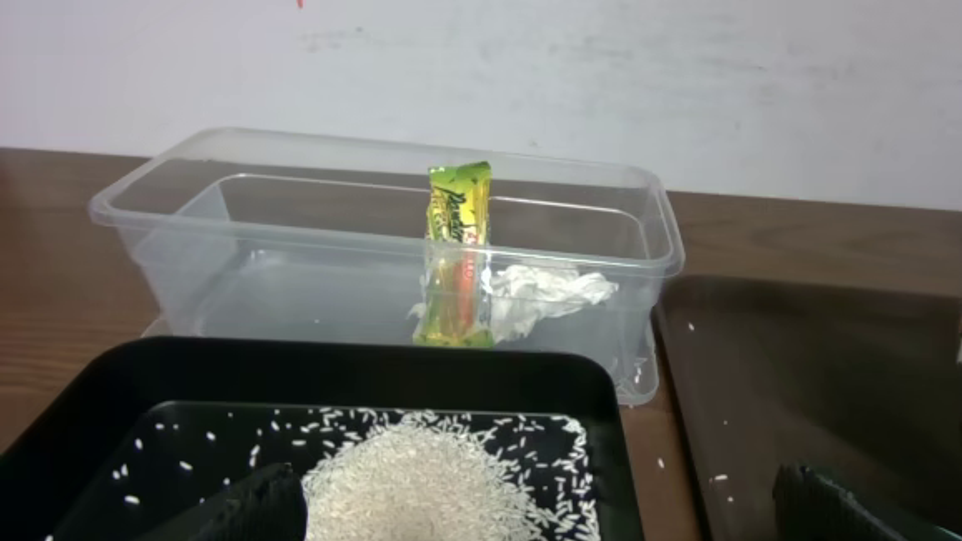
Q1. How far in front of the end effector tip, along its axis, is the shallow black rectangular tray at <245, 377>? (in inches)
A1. Approx. 7.1 inches.

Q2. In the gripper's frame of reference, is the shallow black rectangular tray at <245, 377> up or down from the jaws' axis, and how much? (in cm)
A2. 9.9 centimetres down.

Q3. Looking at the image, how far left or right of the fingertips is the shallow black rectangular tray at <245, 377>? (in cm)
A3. 16.3 centimetres left.

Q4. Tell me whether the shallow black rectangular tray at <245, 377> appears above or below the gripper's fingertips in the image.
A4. Above.

